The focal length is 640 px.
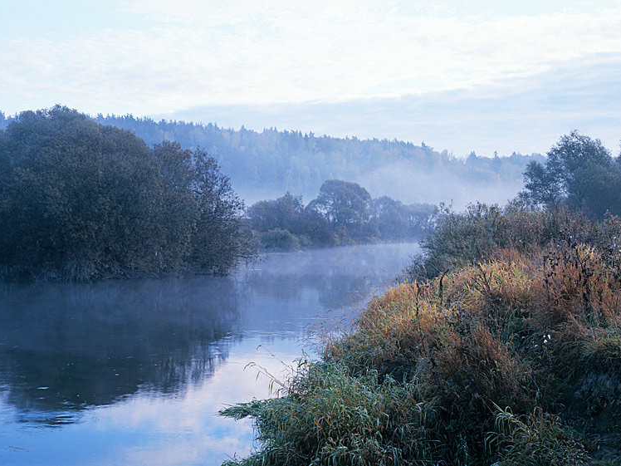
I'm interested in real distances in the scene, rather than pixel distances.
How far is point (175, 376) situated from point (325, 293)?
1325 cm

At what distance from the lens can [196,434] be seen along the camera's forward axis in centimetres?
861

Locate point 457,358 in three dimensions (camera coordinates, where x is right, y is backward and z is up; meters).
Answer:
(1.59, -6.86, -1.35)

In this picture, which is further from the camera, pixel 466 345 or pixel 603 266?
pixel 603 266

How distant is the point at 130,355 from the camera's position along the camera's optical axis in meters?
13.7

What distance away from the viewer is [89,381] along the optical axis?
11365 mm

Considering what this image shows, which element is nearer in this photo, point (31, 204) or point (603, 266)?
point (603, 266)

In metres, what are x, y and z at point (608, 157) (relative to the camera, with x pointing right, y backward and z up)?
(20.27, -42.97, 5.13)

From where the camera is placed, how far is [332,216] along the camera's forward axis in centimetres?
7016

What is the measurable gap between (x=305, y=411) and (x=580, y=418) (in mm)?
2862

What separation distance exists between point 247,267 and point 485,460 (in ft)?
113

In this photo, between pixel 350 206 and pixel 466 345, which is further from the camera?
pixel 350 206

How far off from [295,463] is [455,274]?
6877mm

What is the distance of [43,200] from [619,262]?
25.4 metres

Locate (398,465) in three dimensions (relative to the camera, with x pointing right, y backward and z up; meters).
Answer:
(0.86, -6.18, -2.26)

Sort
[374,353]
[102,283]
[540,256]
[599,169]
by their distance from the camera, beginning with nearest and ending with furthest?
[374,353]
[540,256]
[102,283]
[599,169]

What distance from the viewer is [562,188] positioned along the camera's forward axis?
45571 mm

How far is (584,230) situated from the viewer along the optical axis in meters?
15.4

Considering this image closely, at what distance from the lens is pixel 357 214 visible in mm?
71108

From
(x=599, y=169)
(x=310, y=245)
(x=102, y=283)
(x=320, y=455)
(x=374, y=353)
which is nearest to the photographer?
(x=320, y=455)

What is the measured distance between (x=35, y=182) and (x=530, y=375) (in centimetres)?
2641

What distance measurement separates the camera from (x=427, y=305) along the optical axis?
9674 mm

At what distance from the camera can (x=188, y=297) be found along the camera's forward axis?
24.4 m
